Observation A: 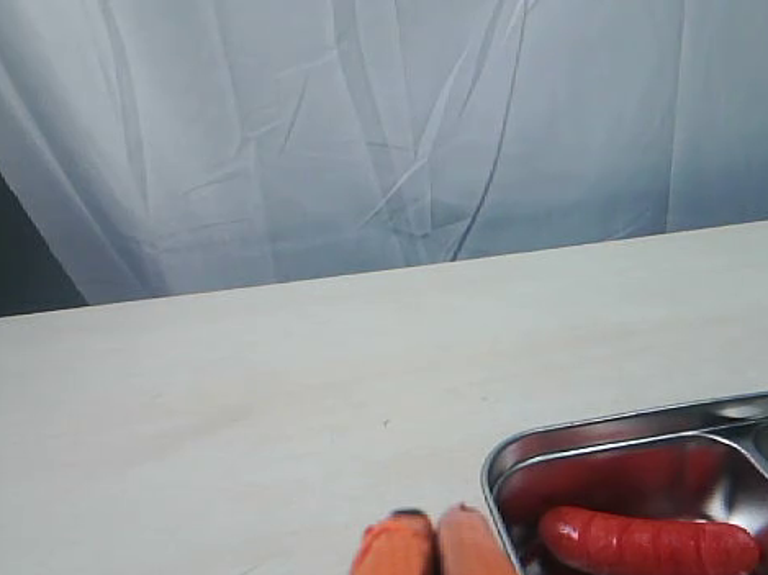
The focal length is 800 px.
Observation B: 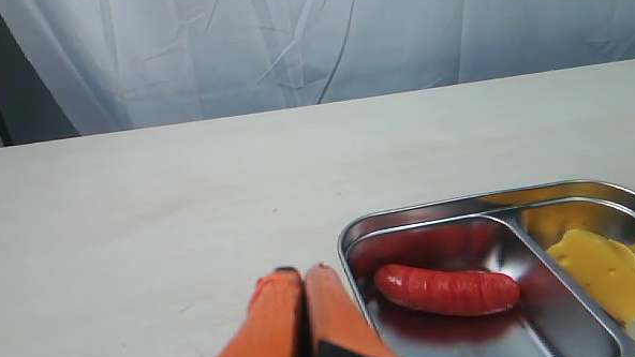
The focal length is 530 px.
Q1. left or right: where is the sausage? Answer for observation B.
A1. right

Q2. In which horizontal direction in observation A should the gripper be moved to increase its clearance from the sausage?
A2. left

